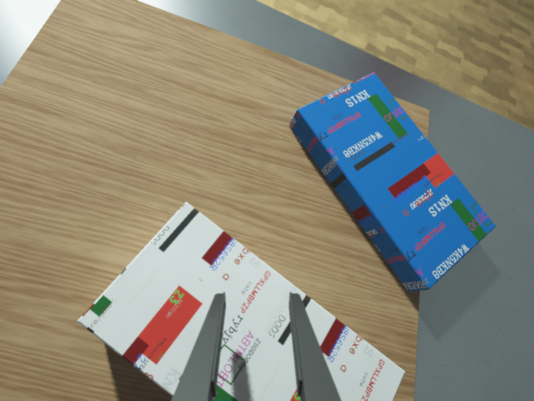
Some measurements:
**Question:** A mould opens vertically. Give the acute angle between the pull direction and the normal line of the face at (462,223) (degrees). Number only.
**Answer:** 0

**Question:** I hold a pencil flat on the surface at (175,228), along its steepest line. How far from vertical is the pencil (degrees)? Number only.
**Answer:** 90

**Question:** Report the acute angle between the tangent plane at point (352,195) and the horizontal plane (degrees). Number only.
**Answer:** 90

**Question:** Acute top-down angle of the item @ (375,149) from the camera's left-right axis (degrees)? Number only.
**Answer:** 55

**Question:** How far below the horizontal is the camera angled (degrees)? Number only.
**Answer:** 67

